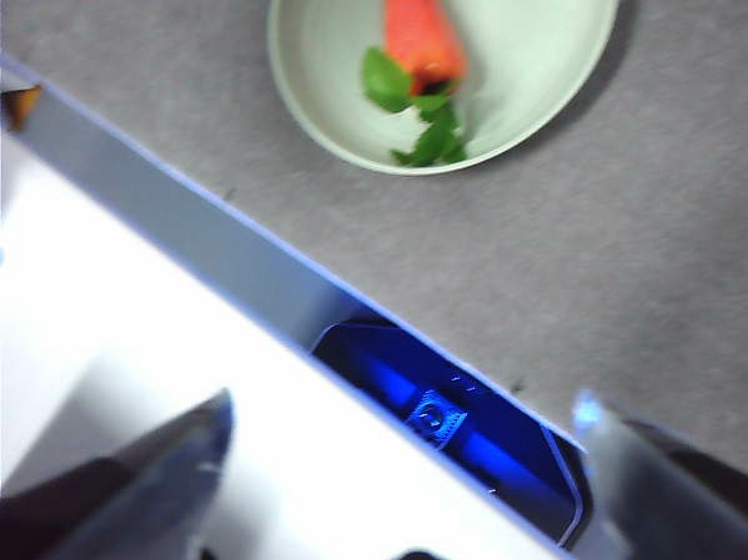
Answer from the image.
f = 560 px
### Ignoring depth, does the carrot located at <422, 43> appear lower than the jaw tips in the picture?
No.

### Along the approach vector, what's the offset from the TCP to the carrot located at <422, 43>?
Close to 220 mm.

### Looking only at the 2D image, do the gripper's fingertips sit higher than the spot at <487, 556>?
Yes.

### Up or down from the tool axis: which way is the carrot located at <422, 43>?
Move up.

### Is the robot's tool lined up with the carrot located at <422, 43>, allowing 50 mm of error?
No

